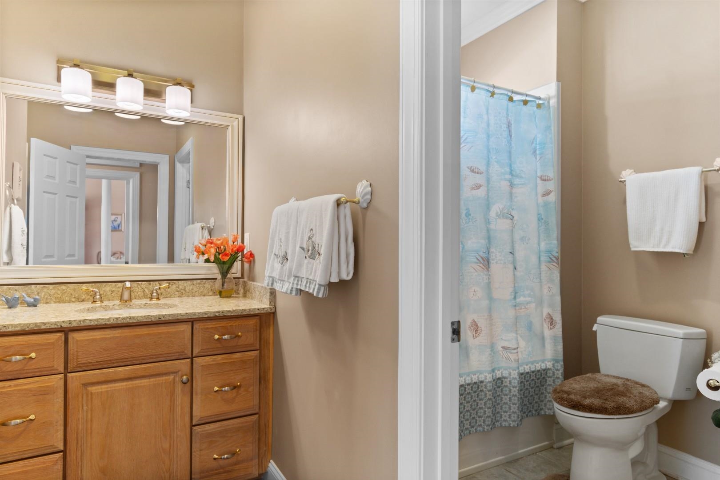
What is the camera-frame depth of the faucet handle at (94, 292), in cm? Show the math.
Edges: (81, 288), (102, 302)
Physical size across the line of sight: about 12.7 cm
Apparent size = sqrt((102 - 81)^2 + (302 - 288)^2) = 25 px
Focal length: about 420 px
Distance = focal length * physical size / apparent size = 420 * 12.7 / 25 = 213.4 cm
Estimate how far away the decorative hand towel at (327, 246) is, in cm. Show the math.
Edges: (324, 195), (323, 297)
Physical size across the line of sight: about 32.9 cm
Apparent size = sqrt((324 - 323)^2 + (297 - 195)^2) = 102 px
Distance = focal length * physical size / apparent size = 420 * 32.9 / 102 = 135.5 cm
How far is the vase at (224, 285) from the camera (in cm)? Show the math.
Edges: (229, 273), (229, 297)
Physical size across the line of sight: about 13.7 cm
Apparent size = 297 - 273 = 24 px
Distance = focal length * physical size / apparent size = 420 * 13.7 / 24 = 239.8 cm
